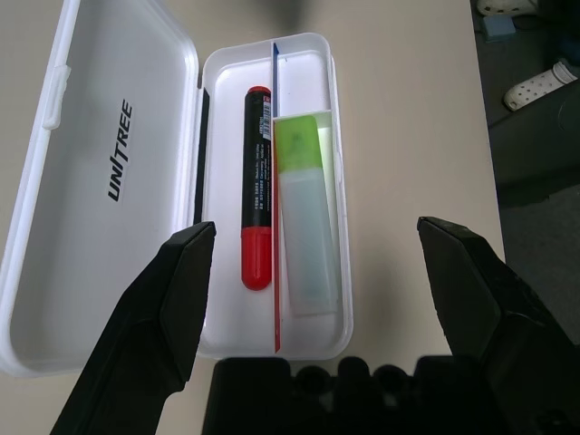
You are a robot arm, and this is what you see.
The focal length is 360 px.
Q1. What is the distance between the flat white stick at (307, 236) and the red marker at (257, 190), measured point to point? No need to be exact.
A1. 4 cm.

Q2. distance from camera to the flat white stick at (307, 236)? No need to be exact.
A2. 19 cm.

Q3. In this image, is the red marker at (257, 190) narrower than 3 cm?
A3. Yes.

